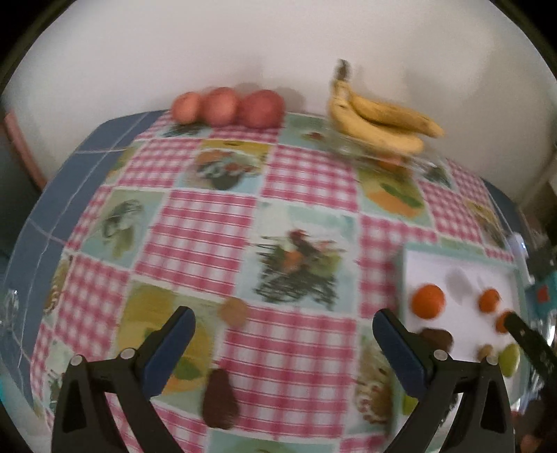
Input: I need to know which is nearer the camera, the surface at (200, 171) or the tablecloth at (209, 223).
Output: The nearer to the camera, of the surface at (200, 171) and the tablecloth at (209, 223), is the tablecloth at (209, 223).
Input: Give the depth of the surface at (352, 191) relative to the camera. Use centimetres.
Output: The distance from the camera to the surface at (352, 191) is 26.4 centimetres.
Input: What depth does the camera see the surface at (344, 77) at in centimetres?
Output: The surface at (344, 77) appears at a camera distance of 23.2 centimetres.
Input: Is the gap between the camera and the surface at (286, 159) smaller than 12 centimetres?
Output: No
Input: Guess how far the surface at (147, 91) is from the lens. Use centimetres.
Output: The depth at the surface at (147, 91) is 34.4 centimetres.
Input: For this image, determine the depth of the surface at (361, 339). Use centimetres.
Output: The z-distance from the camera to the surface at (361, 339) is 18.1 centimetres.
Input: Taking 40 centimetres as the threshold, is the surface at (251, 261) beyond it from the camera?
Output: No
